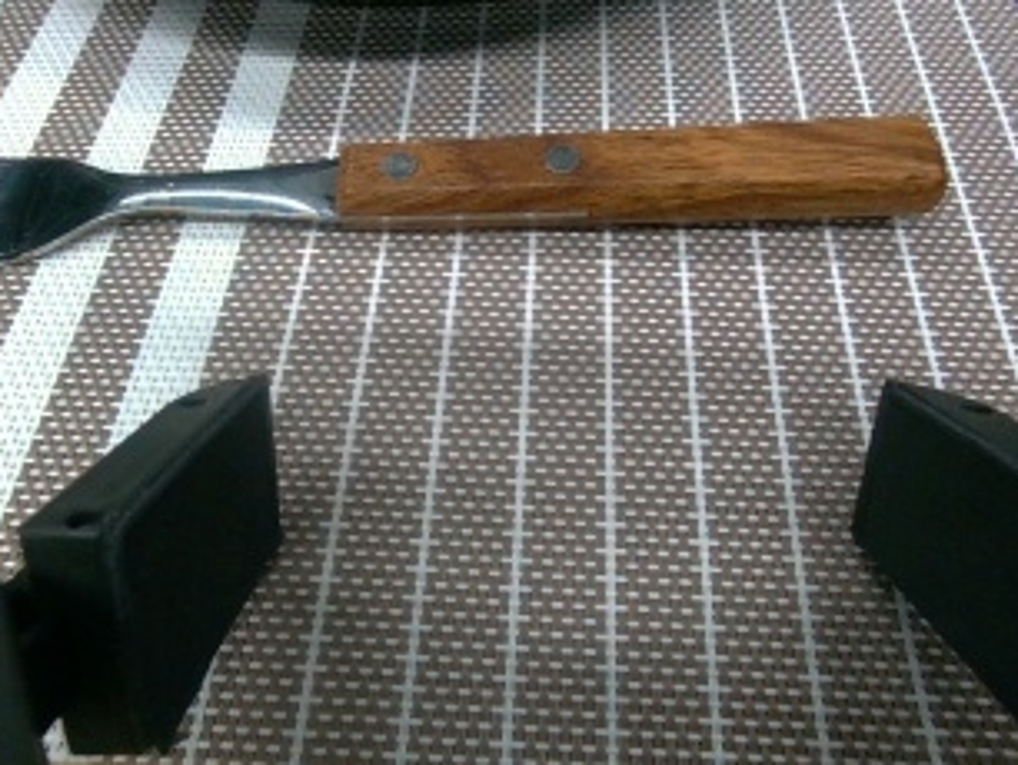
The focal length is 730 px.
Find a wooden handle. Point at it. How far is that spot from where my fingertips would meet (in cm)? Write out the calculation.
Where the fingertips would meet: pixel (551, 427), depth ≈ 11.2 cm
Wooden handle: pixel (830, 167), depth ≈ 11.6 cm
Forward = object depth − fingertip depth = 11.6 − 11.2 = 0.4 cm
Right of the fingertips ≈ 4.5 cm
Down from the fingertips ≈ -4.2 cm
Distance = √(forward² + right² + down²) = √(0.4² + 4.5² + (-4.2)²) = 6.2 cm
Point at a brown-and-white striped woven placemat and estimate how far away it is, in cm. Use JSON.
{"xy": [570, 600], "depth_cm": 9.6}
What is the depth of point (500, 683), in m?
0.091
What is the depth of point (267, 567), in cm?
9.8
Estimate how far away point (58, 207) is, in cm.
12.5
